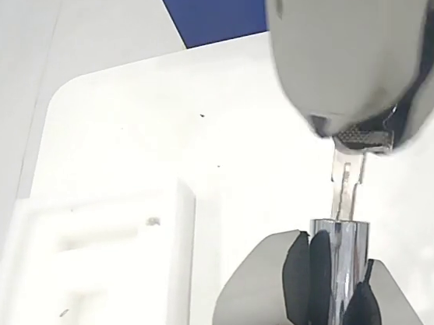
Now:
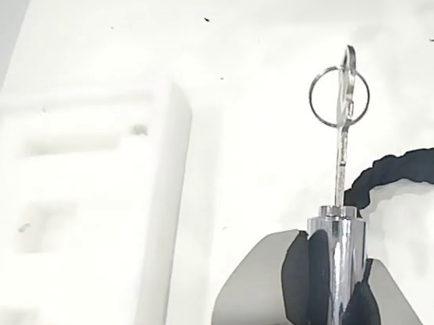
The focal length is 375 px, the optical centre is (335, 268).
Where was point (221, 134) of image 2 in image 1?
[222, 215]
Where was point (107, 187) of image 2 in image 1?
[131, 272]
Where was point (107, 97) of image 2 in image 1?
[125, 194]
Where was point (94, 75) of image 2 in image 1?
[110, 172]
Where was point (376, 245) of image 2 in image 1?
hidden
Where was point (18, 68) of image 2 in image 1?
[44, 170]
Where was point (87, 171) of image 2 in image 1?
[113, 260]
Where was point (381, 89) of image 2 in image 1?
hidden
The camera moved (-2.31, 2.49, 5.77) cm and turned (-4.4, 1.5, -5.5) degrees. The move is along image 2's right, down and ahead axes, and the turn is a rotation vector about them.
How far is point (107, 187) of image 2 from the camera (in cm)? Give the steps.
Same point in image 1: (131, 272)
Lens distortion: too large to triangulate
Depth by eye ≈ 31.7 cm
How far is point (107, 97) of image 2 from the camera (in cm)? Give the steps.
Same point in image 1: (125, 194)
Lens distortion: too large to triangulate
Depth by eye ≈ 34.6 cm
